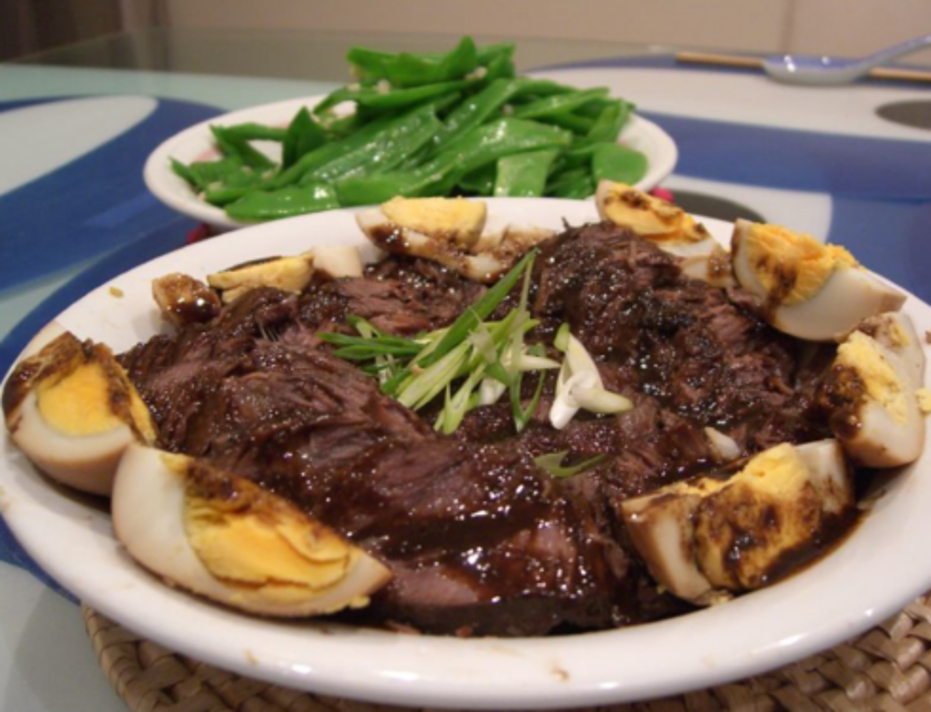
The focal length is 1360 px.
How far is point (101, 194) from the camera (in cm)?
59.8
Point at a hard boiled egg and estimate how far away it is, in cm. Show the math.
Pixel: (234, 540)
Opposite edges: (114, 488), (367, 597)
Apparent size = √((367 - 114)² + (597 - 488)²) = 275 px
Physical size ≈ 5.4 cm
Distance from the camera = focal length × physical size / apparent size = 1360 × 5.4 / 275 = 26.7 cm
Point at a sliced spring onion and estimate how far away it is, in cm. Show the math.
Pixel: (580, 384)
Opposite edges: (563, 325), (589, 411)
Apparent size = √((589 - 563)² + (411 - 325)²) = 90 px
Physical size ≈ 2.2 cm
Distance from the camera = focal length × physical size / apparent size = 1360 × 2.2 / 90 = 33.2 cm
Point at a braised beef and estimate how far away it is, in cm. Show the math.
Pixel: (487, 469)
Opposite edges: (162, 435), (823, 430)
Apparent size = √((823 - 162)² + (435 - 430)²) = 661 px
Physical size ≈ 15.0 cm
Distance from the camera = focal length × physical size / apparent size = 1360 × 15.0 / 661 = 30.9 cm
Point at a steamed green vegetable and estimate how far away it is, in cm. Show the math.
Pixel: (422, 137)
Opposite edges: (171, 164), (627, 114)
Apparent size = √((627 - 171)² + (164 - 114)²) = 459 px
Physical size ≈ 18.8 cm
Distance from the camera = focal length × physical size / apparent size = 1360 × 18.8 / 459 = 55.7 cm
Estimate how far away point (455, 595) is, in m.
0.273
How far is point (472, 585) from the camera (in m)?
0.274
